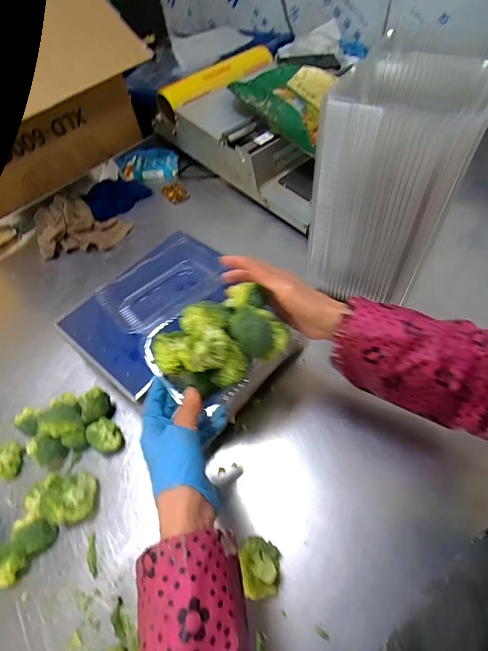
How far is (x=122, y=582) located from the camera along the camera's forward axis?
0.420 meters

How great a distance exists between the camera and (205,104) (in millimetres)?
812

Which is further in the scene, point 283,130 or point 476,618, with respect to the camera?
point 283,130

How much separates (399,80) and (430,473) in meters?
0.559

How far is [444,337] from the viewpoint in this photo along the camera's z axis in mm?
366

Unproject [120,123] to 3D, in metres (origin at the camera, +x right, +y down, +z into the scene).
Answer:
(-0.345, -0.562, 0.943)

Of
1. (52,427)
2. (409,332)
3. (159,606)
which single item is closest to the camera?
(159,606)

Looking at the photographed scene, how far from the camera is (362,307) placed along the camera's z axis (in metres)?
0.386

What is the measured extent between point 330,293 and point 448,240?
0.988 metres

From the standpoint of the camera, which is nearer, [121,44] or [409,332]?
[409,332]

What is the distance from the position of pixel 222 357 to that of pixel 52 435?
11.74 inches

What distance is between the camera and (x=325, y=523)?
0.448 m

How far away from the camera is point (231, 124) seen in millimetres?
807

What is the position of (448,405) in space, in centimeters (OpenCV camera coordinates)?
(23.1, 9.0, 38.2)

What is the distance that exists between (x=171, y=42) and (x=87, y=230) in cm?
103.1

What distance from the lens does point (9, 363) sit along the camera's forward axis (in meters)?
0.617

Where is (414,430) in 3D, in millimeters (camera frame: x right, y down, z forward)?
(262, 161, 519)

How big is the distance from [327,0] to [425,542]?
1715 millimetres

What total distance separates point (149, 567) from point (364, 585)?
0.948 feet

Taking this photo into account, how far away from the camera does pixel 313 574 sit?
0.417 m

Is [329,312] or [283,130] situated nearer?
[329,312]

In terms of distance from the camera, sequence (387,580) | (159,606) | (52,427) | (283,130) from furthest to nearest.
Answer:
(283,130), (52,427), (387,580), (159,606)

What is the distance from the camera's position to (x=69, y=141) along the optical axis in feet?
2.903
